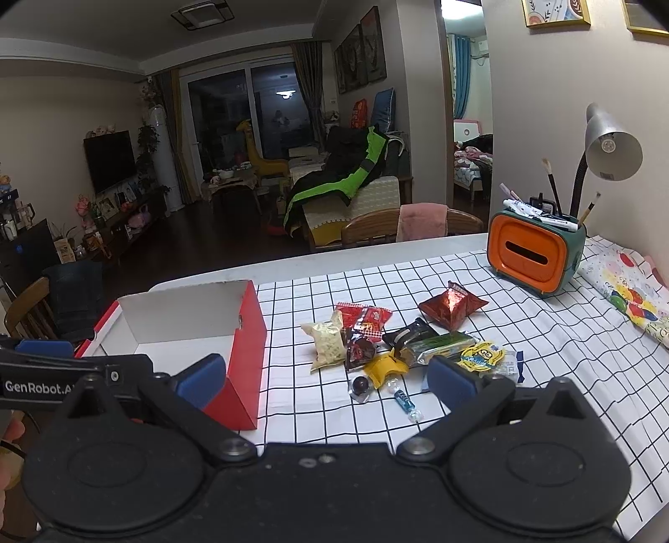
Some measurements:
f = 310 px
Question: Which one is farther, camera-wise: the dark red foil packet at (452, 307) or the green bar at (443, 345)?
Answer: The dark red foil packet.

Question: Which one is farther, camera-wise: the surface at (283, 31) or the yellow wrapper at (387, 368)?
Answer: The surface at (283, 31).

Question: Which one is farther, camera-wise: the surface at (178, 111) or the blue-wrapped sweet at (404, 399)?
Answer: The surface at (178, 111).

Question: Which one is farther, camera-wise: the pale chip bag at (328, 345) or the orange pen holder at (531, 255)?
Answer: The orange pen holder.

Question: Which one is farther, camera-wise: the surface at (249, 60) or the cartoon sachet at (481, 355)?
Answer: The surface at (249, 60).

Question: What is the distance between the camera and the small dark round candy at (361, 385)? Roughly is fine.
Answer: 16 in.

